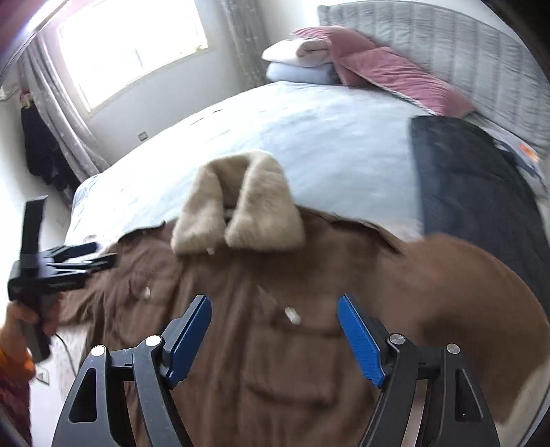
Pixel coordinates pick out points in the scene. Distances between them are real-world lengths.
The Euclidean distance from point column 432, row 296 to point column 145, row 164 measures 95.1 centimeters.
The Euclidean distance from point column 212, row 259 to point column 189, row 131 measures 77.9 centimeters.
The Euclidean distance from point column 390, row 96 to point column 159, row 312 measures 116.4 centimeters.
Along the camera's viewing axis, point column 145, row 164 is 70.8 centimeters out.
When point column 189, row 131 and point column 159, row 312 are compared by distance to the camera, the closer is point column 159, row 312.
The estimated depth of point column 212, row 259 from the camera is 32.7 centimeters.
